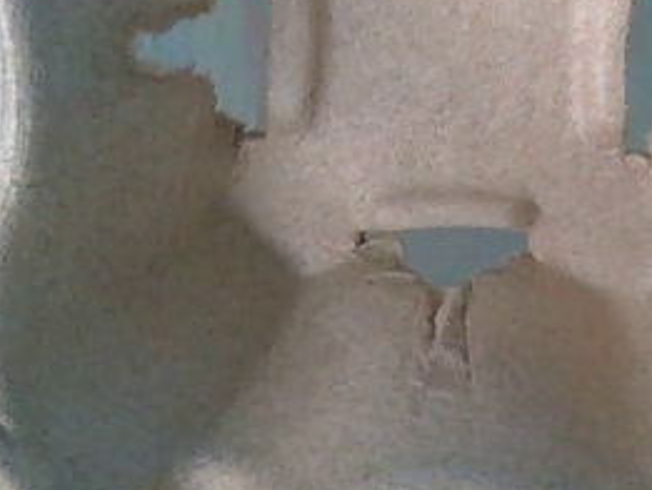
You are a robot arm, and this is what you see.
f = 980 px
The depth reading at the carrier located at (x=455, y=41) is 109 millimeters.
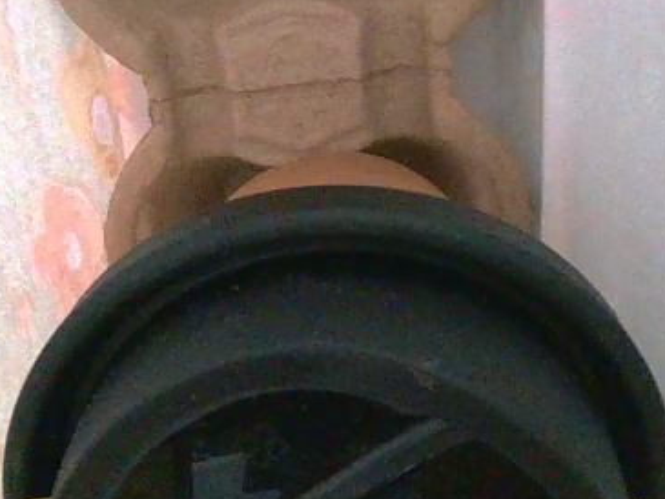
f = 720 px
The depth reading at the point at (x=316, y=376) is 67 millimeters.
